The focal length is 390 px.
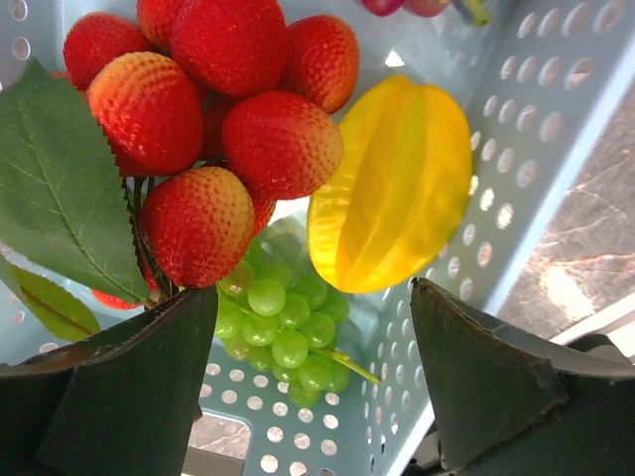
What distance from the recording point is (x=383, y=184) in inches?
5.58

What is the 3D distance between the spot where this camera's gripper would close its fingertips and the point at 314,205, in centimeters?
3.3

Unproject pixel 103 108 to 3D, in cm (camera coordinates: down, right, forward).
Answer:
(-3.7, -6.0, 10.7)

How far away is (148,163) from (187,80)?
0.096 feet

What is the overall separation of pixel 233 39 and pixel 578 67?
0.325ft

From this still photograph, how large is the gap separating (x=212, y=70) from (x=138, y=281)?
6.9 cm

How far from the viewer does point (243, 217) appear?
0.12 metres

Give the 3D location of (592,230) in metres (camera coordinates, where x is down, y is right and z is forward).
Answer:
(-0.005, 0.143, 0.199)

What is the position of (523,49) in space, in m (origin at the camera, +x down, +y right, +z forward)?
(-0.070, 0.075, 0.140)

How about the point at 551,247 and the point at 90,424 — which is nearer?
the point at 90,424

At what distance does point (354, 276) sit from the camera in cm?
16.7

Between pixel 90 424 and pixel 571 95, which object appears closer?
pixel 90 424

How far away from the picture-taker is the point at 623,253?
0.665ft

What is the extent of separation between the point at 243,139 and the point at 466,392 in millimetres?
95

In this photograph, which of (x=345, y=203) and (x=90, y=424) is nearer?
(x=90, y=424)

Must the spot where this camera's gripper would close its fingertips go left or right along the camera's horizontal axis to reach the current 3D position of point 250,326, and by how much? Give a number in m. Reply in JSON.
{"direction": "left", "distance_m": 0.031}

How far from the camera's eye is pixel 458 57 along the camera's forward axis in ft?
0.54

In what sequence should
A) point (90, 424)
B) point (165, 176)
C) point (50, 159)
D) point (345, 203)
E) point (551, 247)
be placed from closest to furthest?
point (90, 424) → point (50, 159) → point (165, 176) → point (345, 203) → point (551, 247)

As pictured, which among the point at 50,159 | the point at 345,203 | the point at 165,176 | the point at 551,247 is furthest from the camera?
the point at 551,247

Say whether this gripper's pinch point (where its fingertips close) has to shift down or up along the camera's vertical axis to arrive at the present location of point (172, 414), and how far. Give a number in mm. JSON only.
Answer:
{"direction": "down", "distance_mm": 30}

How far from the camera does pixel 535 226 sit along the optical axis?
0.11m

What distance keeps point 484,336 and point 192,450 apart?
0.523 feet

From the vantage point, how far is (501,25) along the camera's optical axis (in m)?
0.16

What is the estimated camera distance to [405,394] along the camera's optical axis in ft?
0.55

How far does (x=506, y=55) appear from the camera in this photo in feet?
0.50

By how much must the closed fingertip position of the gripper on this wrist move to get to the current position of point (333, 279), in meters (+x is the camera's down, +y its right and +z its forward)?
(0.001, 0.009, 0.029)

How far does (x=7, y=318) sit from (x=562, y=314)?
11.81 inches
